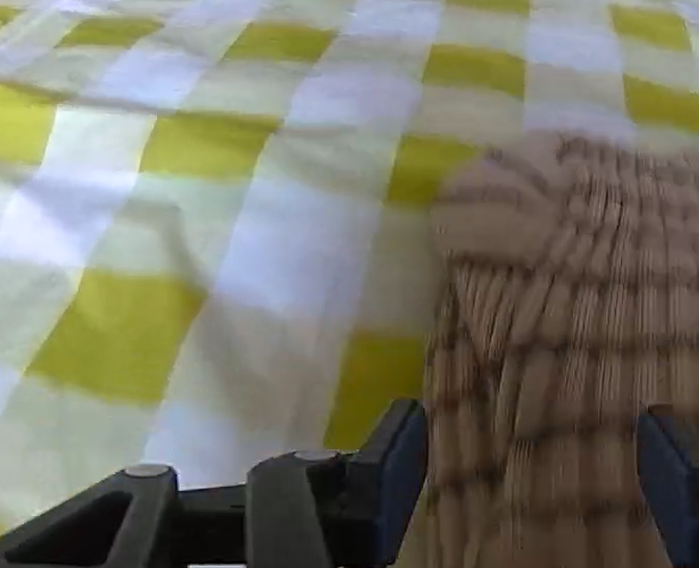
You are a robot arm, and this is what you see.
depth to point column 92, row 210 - 32 cm
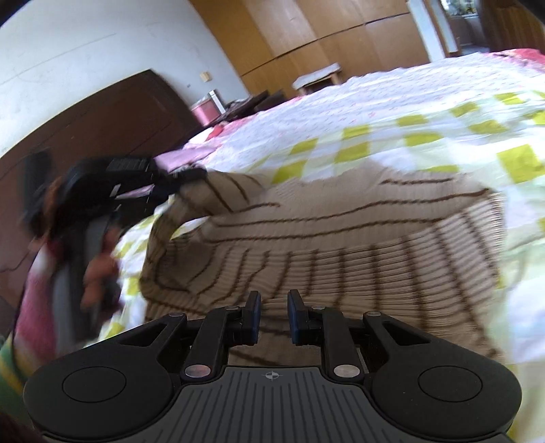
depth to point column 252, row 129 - 96 cm
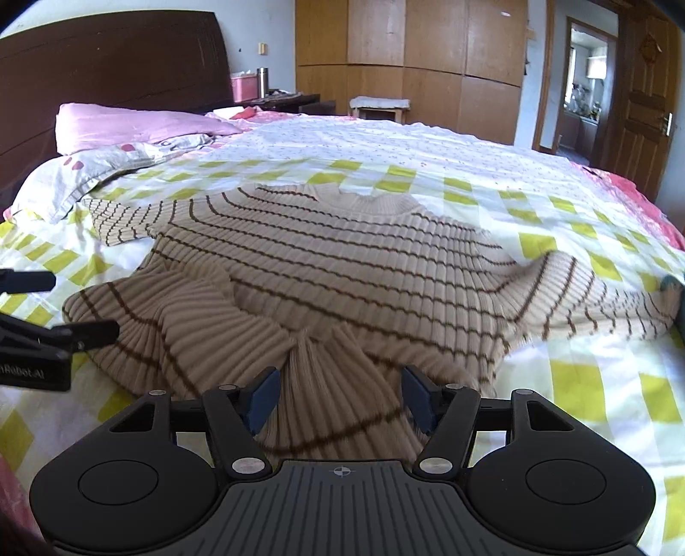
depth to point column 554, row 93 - 257 cm
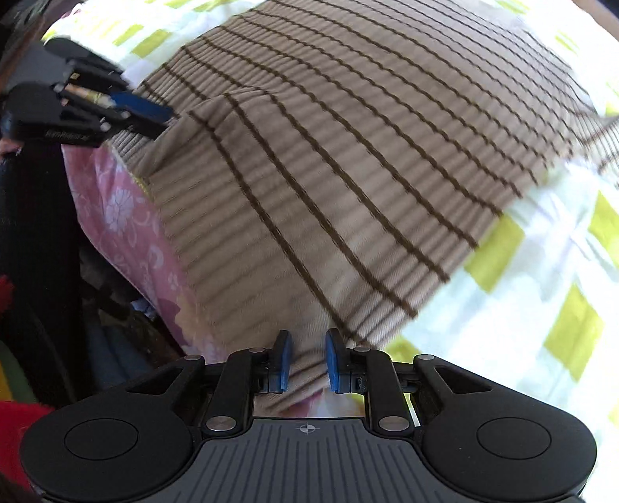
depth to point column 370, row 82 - 21 cm
